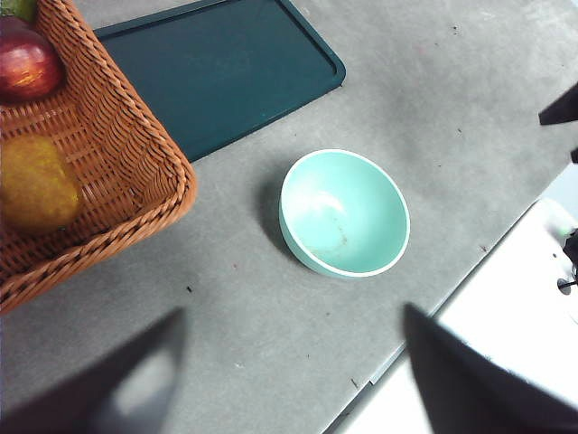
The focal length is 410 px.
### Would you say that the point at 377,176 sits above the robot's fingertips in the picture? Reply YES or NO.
YES

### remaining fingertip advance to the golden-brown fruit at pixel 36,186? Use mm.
approx. 158 mm

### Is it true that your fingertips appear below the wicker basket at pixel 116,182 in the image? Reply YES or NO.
YES

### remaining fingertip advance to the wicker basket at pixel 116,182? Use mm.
approx. 226 mm

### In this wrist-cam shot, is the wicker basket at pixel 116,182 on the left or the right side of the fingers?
left

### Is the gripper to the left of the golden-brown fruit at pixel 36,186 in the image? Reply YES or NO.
NO

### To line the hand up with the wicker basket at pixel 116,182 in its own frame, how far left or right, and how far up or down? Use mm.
left 150 mm and down 22 mm

